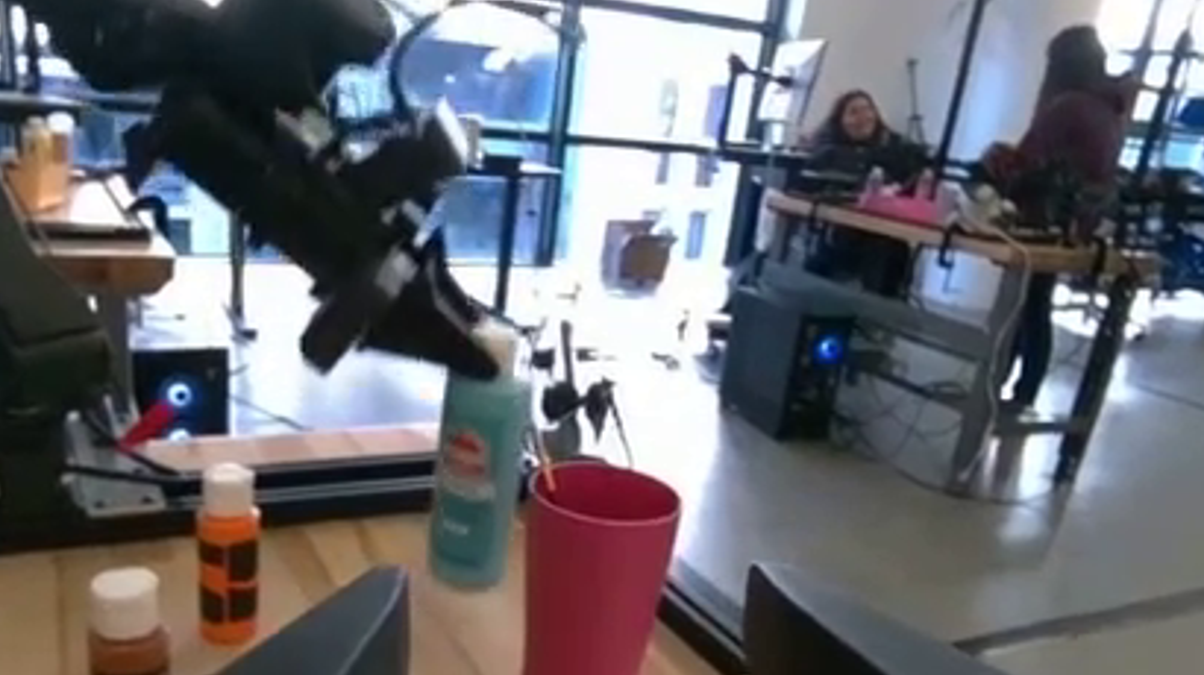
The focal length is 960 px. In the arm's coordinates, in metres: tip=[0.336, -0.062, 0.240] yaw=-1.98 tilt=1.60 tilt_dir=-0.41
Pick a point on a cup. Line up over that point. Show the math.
Cup: at (594, 591)
Where the gripper would land: below the image
Error right in the image ≈ 0.040 m
Error up in the image ≈ 0.313 m
Image right, in the arm's axes = (cos(yaw), sin(yaw)) = (cos(-1.98), sin(-1.98)) = (-0.398, -0.917)
Image up, in the arm's axes = (-sin(yaw), cos(yaw)) = (0.917, -0.398)
Move = error right × image right + error up × image up = 0.040 × (-0.398, -0.917) + 0.313 × (0.917, -0.398) = (0.271, -0.161) m
Target = tip + move = (0.336, -0.062) + (0.271, -0.161) = (0.607, -0.223) m
Length of the move = √(0.271² + (-0.161)²) = 0.315 m
Lined up before moving (within 0.02 m)? 0.315 ≥ 0.02, so no
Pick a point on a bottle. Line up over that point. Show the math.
Bottle: at (480, 482)
Where the gripper would land: below the image
Error right in the image ≈ -0.018 m
Error up in the image ≈ 0.414 m
Image right, in the arm's axes = (cos(yaw), sin(yaw)) = (cos(-1.98), sin(-1.98)) = (-0.398, -0.917)
Image up, in the arm's axes = (-sin(yaw), cos(yaw)) = (0.917, -0.398)
Move = error right × image right + error up × image up = -0.018 × (-0.398, -0.917) + 0.414 × (0.917, -0.398) = (0.387, -0.148) m
Target = tip + move = (0.336, -0.062) + (0.387, -0.148) = (0.723, -0.210) m
Length of the move = √(0.387² + (-0.148)²) = 0.414 m
Lined up before moving (within 0.02 m)? 0.414 ≥ 0.02, so no
